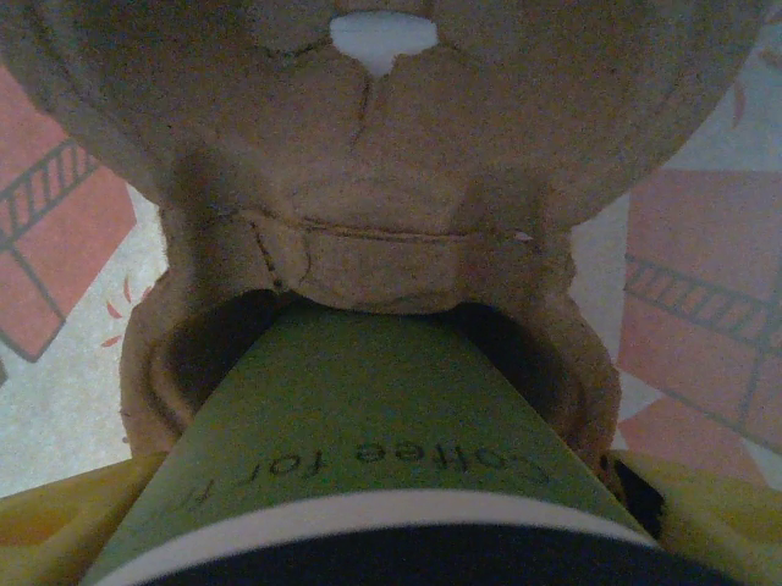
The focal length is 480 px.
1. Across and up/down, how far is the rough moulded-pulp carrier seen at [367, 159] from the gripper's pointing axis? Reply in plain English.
Aligning the claw with the rough moulded-pulp carrier seen at [367, 159] in the tool frame takes 0.2 inches left and 2.2 inches up.
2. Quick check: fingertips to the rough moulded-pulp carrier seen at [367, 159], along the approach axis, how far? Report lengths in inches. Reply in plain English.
Measured along the approach axis, the fingertips are short of the rough moulded-pulp carrier seen at [367, 159] by 1 inch.
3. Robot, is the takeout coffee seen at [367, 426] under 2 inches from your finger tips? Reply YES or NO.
YES
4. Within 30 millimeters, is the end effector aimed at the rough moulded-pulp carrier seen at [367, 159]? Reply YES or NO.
NO
